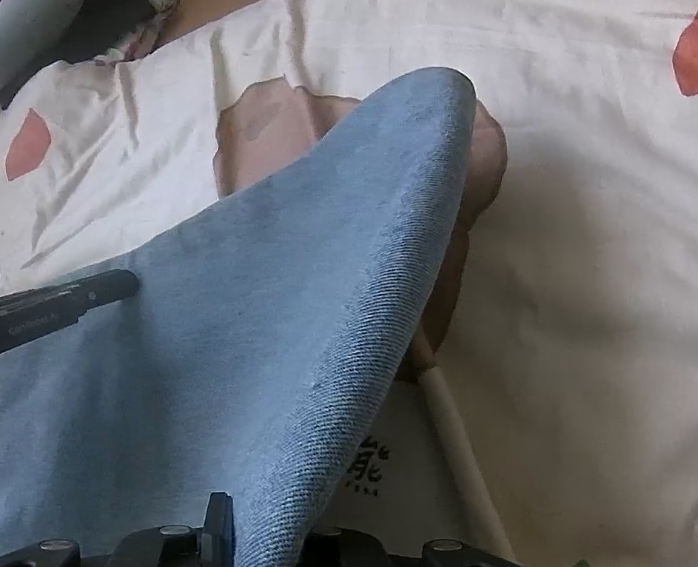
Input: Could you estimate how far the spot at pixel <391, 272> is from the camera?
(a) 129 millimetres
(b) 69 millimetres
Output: a
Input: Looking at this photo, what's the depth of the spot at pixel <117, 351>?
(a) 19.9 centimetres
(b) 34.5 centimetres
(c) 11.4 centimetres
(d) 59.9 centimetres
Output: b
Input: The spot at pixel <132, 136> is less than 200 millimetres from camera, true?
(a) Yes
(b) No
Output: b
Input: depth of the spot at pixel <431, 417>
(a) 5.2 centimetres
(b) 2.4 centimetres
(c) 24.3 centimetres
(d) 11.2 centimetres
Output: c
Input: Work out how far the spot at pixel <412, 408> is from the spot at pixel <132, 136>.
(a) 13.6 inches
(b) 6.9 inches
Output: a
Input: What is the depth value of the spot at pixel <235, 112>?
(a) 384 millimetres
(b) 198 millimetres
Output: a
